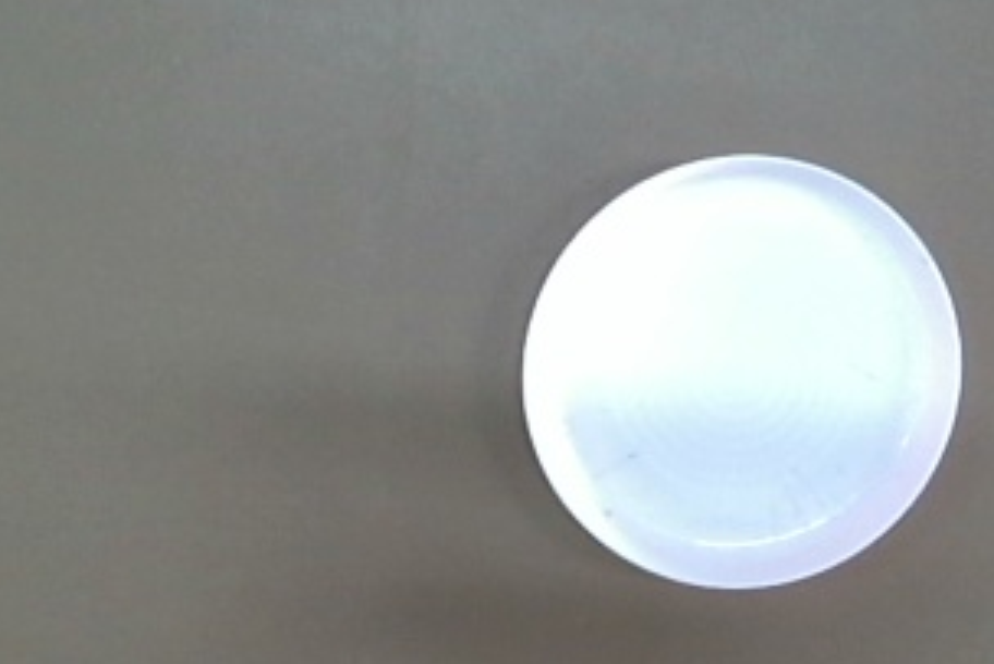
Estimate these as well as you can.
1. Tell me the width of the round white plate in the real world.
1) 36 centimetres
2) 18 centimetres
2
